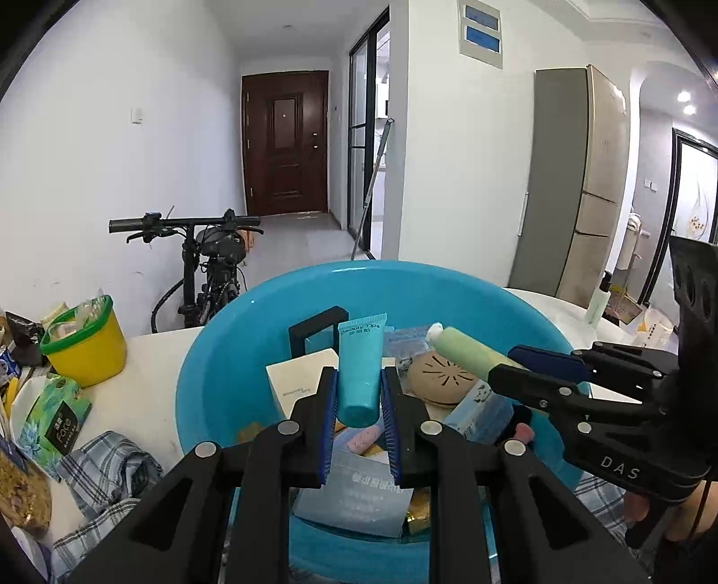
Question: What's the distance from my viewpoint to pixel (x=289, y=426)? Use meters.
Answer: Maybe 0.079 m.

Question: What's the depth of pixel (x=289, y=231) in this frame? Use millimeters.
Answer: Maybe 3314 mm.

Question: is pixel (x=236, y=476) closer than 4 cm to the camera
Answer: no

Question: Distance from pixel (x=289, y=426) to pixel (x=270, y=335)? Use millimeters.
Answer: Estimated: 210 mm.

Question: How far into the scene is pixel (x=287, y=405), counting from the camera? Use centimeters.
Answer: 17.7 cm, roughly.

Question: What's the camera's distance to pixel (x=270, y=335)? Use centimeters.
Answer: That's 27.7 cm.

